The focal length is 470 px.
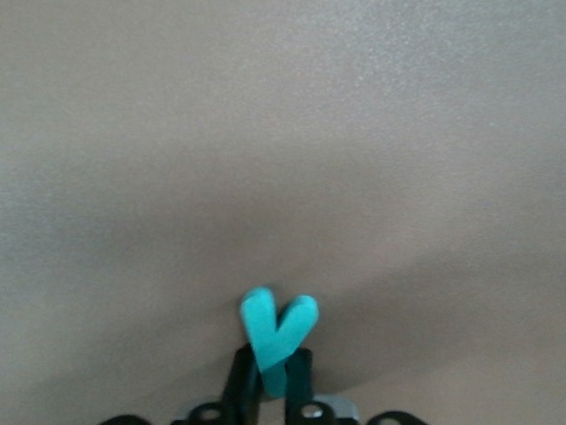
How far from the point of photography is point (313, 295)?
0.155 meters

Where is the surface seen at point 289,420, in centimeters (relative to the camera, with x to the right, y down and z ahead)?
(0.2, 5.2, 11.7)

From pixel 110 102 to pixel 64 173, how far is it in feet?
0.087

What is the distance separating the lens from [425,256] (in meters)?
0.154

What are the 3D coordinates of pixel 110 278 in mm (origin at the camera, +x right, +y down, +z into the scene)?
(-55, 21, 153)

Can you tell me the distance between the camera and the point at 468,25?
0.142 m

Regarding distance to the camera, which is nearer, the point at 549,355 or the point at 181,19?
the point at 181,19

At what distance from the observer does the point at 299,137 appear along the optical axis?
0.481 ft

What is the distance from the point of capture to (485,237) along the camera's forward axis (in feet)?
0.502

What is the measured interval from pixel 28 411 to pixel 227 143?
0.366 feet

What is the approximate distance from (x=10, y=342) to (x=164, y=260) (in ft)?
0.189

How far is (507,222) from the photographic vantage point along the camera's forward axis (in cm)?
15.2

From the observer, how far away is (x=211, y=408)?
121 millimetres

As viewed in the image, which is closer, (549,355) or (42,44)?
(42,44)

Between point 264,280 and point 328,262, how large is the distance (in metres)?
0.022

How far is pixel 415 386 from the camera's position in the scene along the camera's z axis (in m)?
0.162

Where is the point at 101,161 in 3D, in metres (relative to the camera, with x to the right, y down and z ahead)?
(-0.056, -0.016, 0.147)

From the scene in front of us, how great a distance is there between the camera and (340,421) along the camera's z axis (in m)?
0.123

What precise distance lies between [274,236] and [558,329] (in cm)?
10.4
